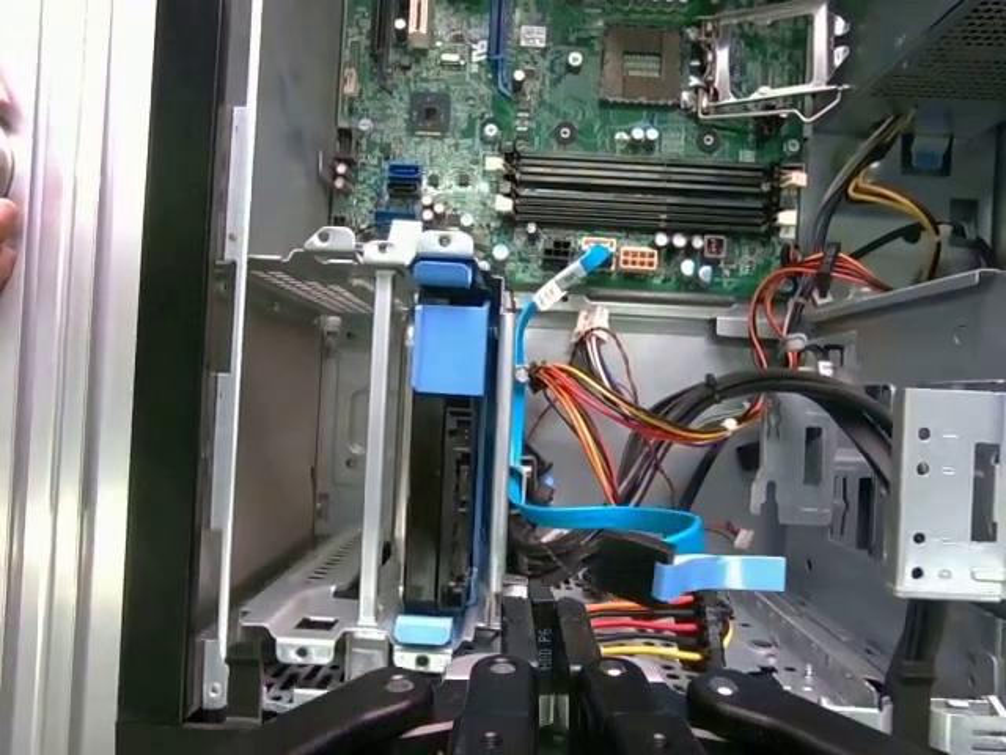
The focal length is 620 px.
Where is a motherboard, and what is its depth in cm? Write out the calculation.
Position in the image: (536, 126)
Endpoints: (337, 147), (802, 147)
Apparent span = 802 − 337 = 465 px
True span ≈ 24.2 cm
Depth = focal length × true span ÷ apparent span = 620 × 24.2 ÷ 465 = 32.3 cm
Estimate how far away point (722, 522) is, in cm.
33.6
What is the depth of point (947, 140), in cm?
33.1
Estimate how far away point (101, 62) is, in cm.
34.8
